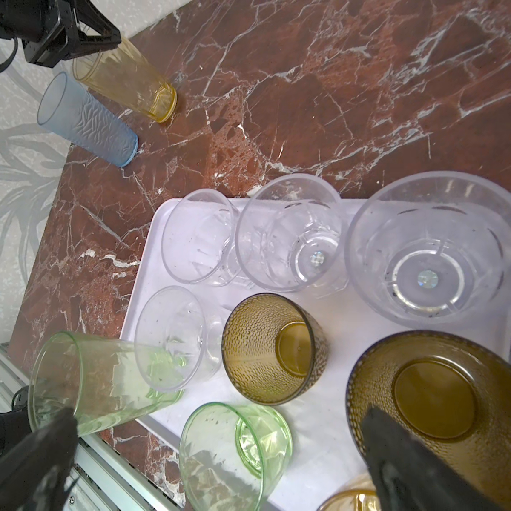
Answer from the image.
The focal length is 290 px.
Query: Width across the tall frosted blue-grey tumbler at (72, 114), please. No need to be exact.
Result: Probably around 73 millimetres.
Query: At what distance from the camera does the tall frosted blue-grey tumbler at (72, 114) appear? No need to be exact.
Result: The camera is 425 millimetres from the tall frosted blue-grey tumbler at (72, 114).
